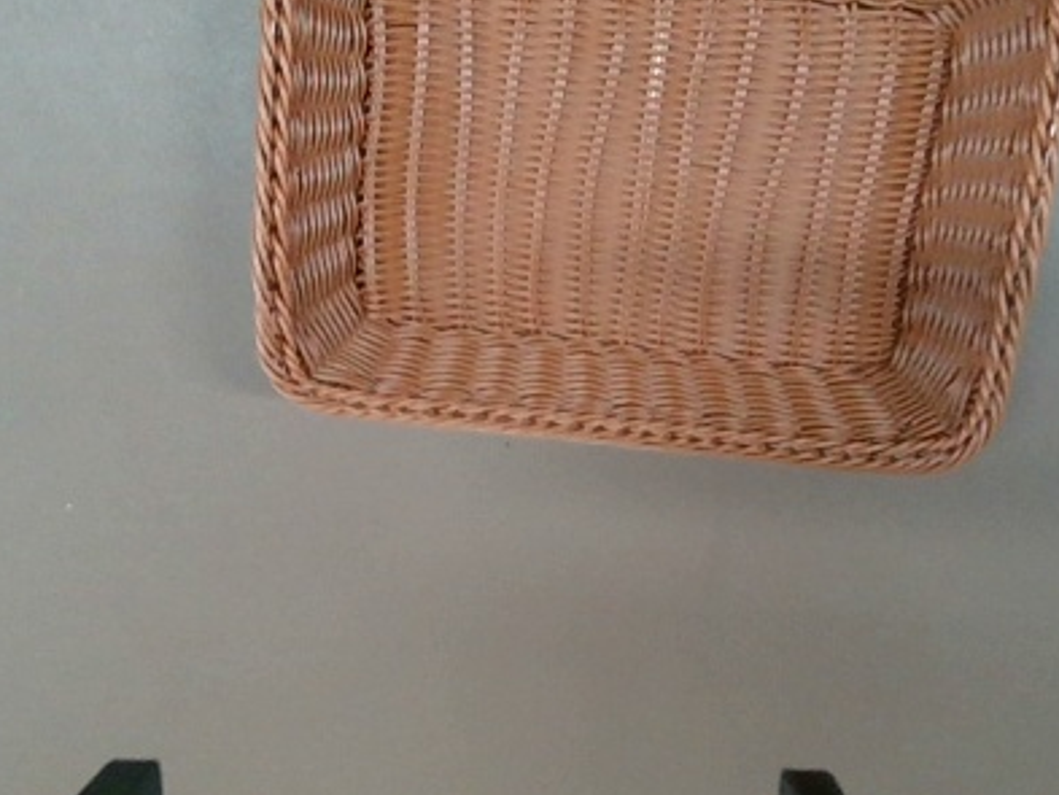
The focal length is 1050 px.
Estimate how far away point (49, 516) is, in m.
0.56
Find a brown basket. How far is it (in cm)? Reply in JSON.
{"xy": [653, 152], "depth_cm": 50.8}
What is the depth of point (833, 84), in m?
0.50
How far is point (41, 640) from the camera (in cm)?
58.4
